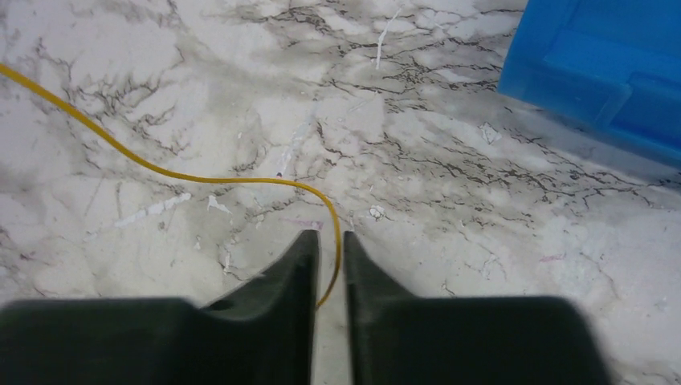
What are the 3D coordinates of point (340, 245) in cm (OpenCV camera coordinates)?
(-0.1, 2.6, 18.3)

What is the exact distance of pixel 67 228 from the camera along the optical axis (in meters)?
0.24

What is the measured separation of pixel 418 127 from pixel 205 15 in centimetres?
17.7

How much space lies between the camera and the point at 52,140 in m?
0.26

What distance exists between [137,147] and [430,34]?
0.664 feet

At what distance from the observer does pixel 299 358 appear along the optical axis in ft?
0.29

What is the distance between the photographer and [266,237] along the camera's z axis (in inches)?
7.69

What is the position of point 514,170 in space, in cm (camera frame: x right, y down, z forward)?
(8.3, -1.2, 16.7)

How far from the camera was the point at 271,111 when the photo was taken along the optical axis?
0.21 metres

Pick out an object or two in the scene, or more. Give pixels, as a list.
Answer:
- yellow cable (185, 177)

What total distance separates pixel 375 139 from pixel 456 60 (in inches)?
2.40

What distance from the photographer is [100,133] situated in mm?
249

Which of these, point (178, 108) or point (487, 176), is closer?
point (487, 176)

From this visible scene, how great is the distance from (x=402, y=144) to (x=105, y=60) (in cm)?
24.1

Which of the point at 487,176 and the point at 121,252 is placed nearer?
the point at 487,176

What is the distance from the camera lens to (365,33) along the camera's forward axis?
0.677 ft

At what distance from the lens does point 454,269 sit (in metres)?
0.17

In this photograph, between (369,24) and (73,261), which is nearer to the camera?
(369,24)
